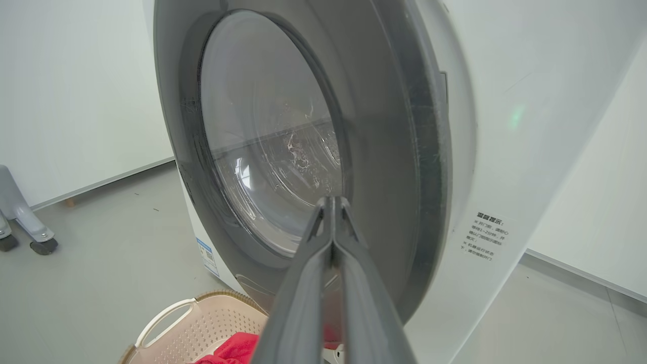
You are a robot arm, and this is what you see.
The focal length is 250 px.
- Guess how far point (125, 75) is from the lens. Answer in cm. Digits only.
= 80.2
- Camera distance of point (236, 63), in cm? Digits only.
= 30.6
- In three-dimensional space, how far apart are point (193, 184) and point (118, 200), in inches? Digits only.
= 28.9
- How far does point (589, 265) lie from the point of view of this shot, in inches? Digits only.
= 25.4
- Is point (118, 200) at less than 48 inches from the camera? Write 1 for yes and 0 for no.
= 1
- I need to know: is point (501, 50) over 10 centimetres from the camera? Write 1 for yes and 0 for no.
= 1
